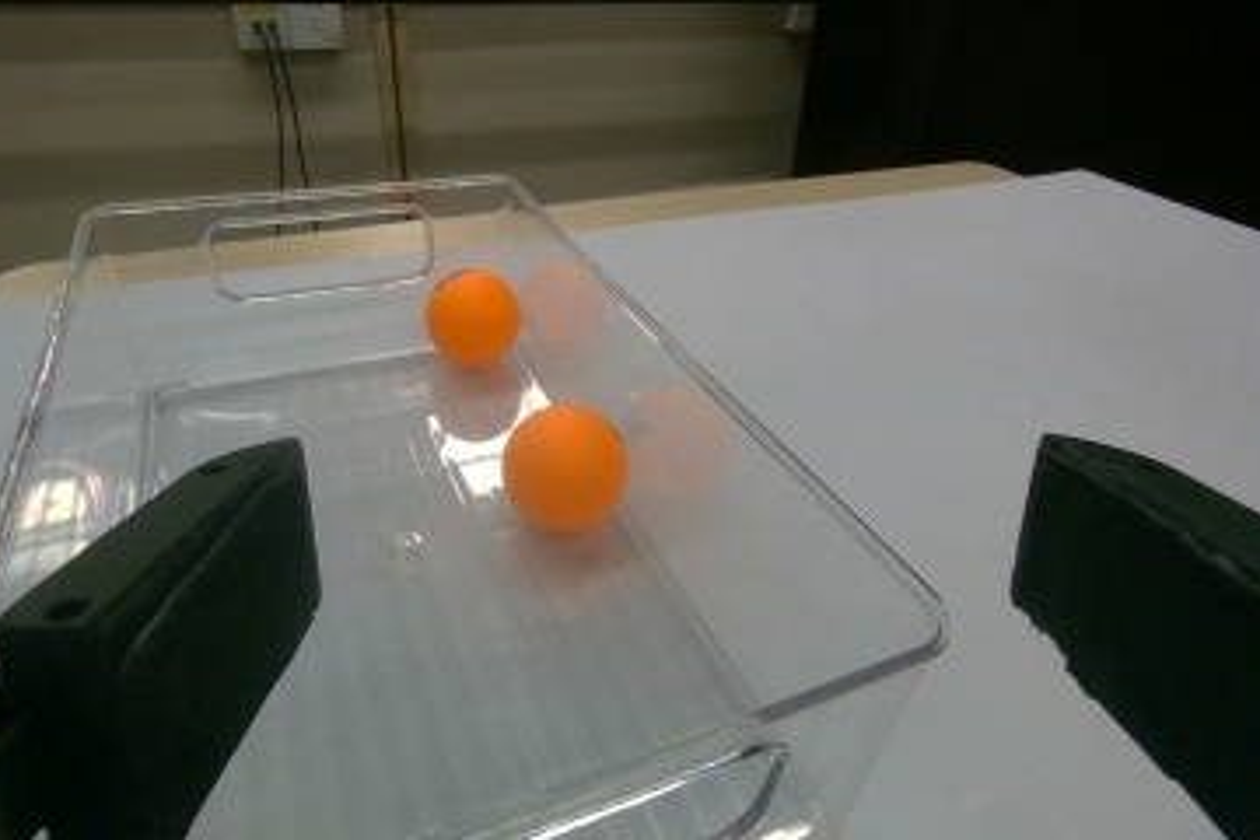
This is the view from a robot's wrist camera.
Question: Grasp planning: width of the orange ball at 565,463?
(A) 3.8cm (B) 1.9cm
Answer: A

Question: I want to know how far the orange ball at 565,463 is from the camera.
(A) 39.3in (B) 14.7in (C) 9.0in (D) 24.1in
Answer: C

